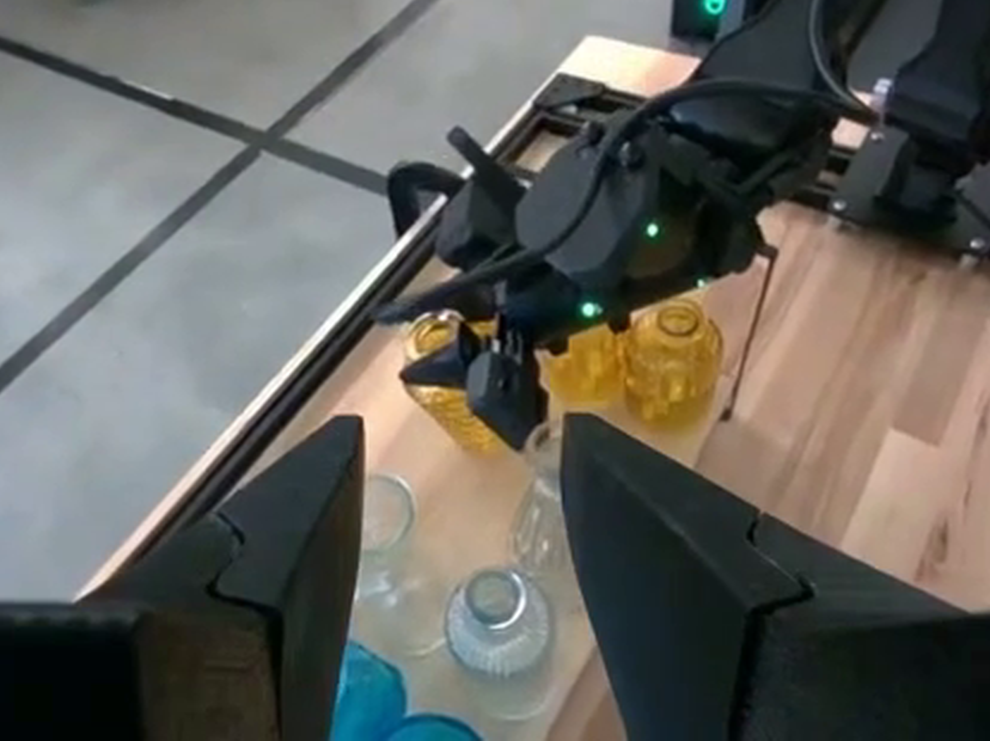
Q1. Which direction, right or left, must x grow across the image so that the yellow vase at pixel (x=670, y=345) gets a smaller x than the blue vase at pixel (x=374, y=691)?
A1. left

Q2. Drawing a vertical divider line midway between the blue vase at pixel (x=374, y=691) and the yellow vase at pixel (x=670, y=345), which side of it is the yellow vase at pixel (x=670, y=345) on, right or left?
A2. right

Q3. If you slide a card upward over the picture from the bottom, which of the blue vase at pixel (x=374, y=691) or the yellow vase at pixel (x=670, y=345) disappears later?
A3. the yellow vase

